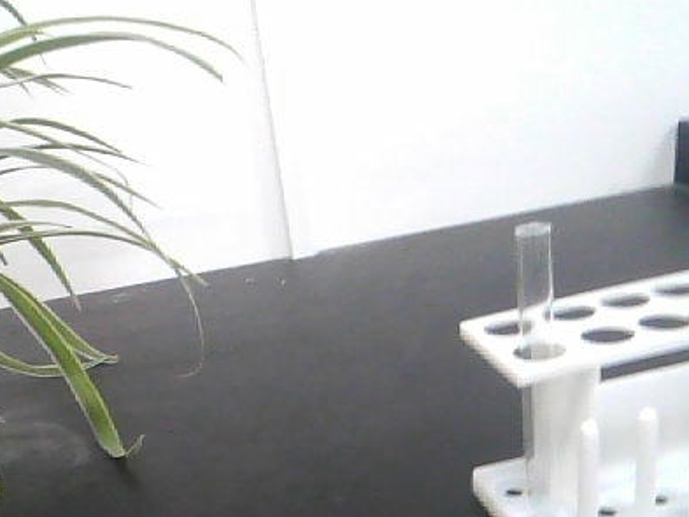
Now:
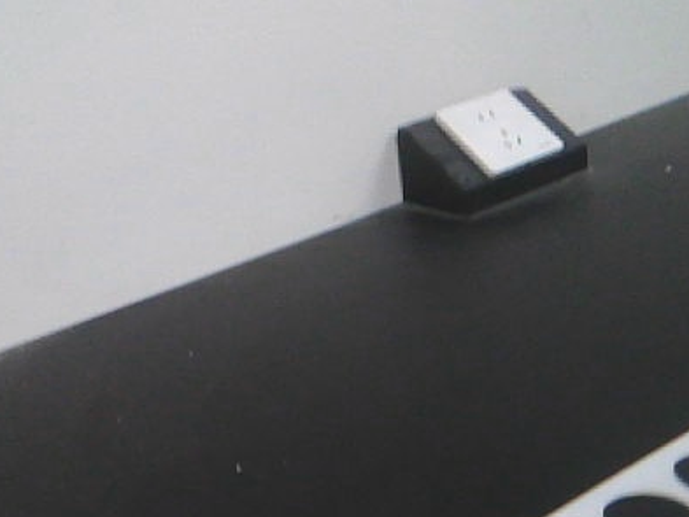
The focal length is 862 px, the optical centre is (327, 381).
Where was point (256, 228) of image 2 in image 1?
[546, 186]
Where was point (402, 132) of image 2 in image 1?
[682, 124]
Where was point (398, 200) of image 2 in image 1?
[669, 179]
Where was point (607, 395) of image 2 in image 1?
out of view
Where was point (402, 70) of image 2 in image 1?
out of view
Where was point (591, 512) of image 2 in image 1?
out of view
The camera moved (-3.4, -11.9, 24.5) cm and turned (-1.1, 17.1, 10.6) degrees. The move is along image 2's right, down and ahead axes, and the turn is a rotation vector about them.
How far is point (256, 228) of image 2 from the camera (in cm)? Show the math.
In image 1: (546, 186)
Lens distortion: small
Without the rotation = (546, 186) rotated by (1.1, -17.1, -10.6) degrees = (246, 161)
Disparity in y = 161 − 228 = -67 px
Pixels from centre = 161 − 381 = -220 px
Depth = (focal length × move down − pixels from centre × move ahead) ÷ disparity = (862 × (-11.9) − (-220) × 24.5) ÷ (-67) = (-10257.8 − (-5390)) ÷ (-67) = -4867.8 ÷ (-67) = 72.7 cm
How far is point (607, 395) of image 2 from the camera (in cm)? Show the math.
In image 1: out of view, so can't triangulate
Estimated depth ≈ 45.9 cm
